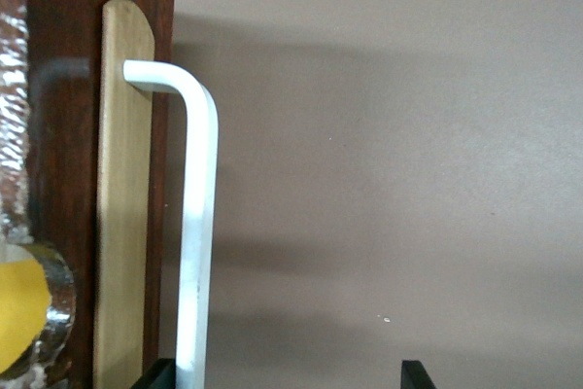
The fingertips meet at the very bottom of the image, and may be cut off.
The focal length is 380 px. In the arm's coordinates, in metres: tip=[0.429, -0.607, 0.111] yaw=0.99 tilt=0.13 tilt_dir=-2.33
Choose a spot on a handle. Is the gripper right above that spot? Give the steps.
Handle: pixel (154, 77)
Where the gripper would land: (321, 309)
Offset right in the image ≈ -0.043 m
Offset up in the image ≈ 0.124 m
Image right, in the arm's axes = (cos(yaw), sin(yaw)) = (cos(0.99), sin(0.99)) = (0.549, 0.836)
Image up, in the arm's axes = (-sin(yaw), cos(yaw)) = (-0.836, 0.549)
Move = offset right × image right + offset up × image up = -0.043 × (0.549, 0.836) + 0.124 × (-0.836, 0.549) = (-0.127, 0.032) m
New position = tip + move = (0.429, -0.607) + (-0.127, 0.032) = (0.302, -0.575) m
Length of the move = √((-0.127)² + 0.032²) = 0.131 m
Lined up (within 0.02 m)? 0.131 ≥ 0.02, so no
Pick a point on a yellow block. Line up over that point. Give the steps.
Yellow block: pixel (24, 294)
Where the gripper would land: (321, 309)
Offset right in the image ≈ -0.080 m
Offset up in the image ≈ 0.048 m
Image right, in the arm's axes = (cos(yaw), sin(yaw)) = (cos(0.99), sin(0.99)) = (0.549, 0.836)
Image up, in the arm's axes = (-sin(yaw), cos(yaw)) = (-0.836, 0.549)
Move = offset right × image right + offset up × image up = -0.080 × (0.549, 0.836) + 0.048 × (-0.836, 0.549) = (-0.084, -0.041) m
New position = tip + move = (0.429, -0.607) + (-0.084, -0.041) = (0.345, -0.648) m
Length of the move = √((-0.084)² + (-0.041)²) = 0.093 m
Lined up to begin with (within 0.02 m)? 0.093 ≥ 0.02, so no
